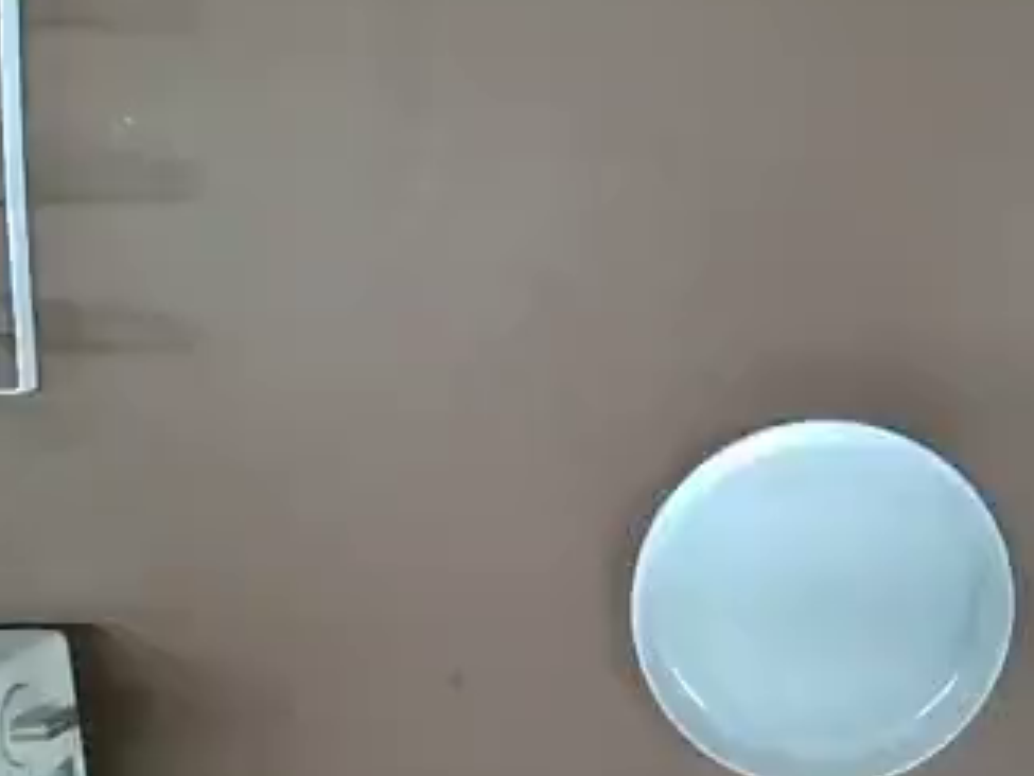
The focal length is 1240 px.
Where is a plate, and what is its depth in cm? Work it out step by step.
Position in the image: (825, 570)
Endpoints: (631, 604), (1013, 604)
Apparent span = 1013 - 631 = 382 px
Actual span ~ 18.7 cm
Depth = focal length * actual span / apparent span = 1240 * 18.7 / 382 = 60.7 cm
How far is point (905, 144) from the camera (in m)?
0.577
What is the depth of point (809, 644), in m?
0.618
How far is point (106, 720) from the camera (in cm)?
64.3
